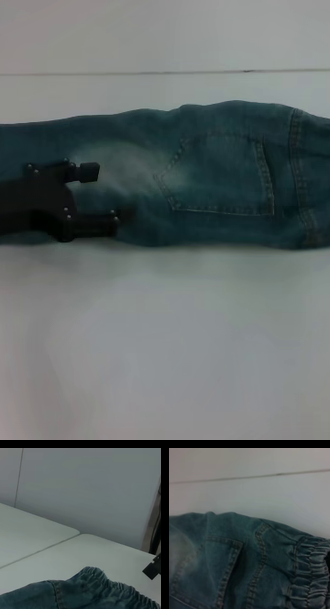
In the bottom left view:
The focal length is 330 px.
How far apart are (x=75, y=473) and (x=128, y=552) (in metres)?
0.258

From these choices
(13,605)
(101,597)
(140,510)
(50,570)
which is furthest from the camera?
(140,510)

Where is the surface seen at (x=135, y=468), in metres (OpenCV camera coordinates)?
(0.130, -0.145, 0.846)

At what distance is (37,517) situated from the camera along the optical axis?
92.4 centimetres

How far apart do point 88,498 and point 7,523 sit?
22.4 centimetres

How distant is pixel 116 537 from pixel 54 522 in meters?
0.165

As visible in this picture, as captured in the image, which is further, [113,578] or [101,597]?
[113,578]

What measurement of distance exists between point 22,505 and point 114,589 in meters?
0.540

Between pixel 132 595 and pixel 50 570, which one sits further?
pixel 50 570

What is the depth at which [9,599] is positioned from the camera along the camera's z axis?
421 mm

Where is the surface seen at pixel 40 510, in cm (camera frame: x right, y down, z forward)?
(-11.5, -5.3, 95.4)

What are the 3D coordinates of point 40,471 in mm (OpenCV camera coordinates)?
(-112, -157, 933)

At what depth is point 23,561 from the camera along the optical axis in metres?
0.613

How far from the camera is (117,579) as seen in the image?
2.069ft

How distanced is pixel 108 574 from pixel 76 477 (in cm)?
34.5

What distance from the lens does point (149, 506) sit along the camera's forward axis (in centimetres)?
85.2

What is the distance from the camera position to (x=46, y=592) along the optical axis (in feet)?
1.470

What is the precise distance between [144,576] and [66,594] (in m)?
0.253

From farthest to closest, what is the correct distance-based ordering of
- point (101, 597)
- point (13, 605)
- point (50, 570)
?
point (50, 570) > point (101, 597) > point (13, 605)

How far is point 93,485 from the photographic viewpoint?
886 millimetres

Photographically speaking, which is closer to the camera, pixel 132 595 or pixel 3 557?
pixel 132 595

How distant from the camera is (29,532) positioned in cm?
78.0

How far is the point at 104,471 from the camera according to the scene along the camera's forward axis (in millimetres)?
871
